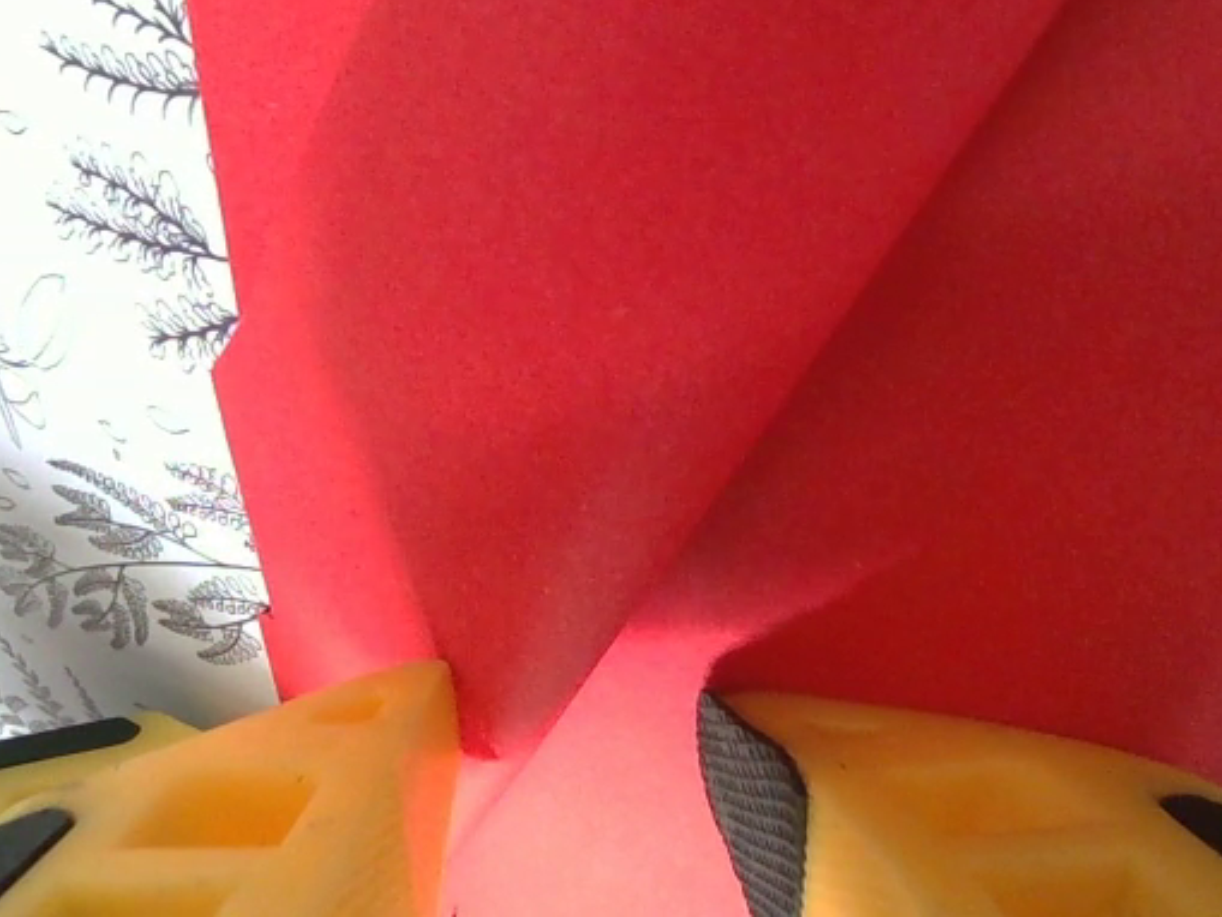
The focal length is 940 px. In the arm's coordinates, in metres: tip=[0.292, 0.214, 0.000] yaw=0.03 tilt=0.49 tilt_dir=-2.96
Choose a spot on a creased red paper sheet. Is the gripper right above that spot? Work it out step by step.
Creased red paper sheet: pixel (1088, 390)
Going straight down, the gripper lands at: (614, 697)
Gap right in the image ≈ 0.033 m
Gap up in the image ≈ 0.045 m
Image right, in the arm's axes = (cos(yaw), sin(yaw)) = (cos(0.03), sin(0.03)) = (1.000, 0.030)
Image up, in the arm's axes = (-sin(yaw), cos(yaw)) = (-0.030, 1.000)
Move = gap right · image right + gap up · image up = 0.033 · (1.000, 0.030) + 0.045 · (-0.030, 1.000) = (0.032, 0.046) m
Target = tip + move = (0.292, 0.214) + (0.032, 0.046) = (0.324, 0.260) m
Distance to move = √(0.032² + 0.046²) = 0.056 m
Lined up (within 0.02 m)? 0.056 ≥ 0.02, so no
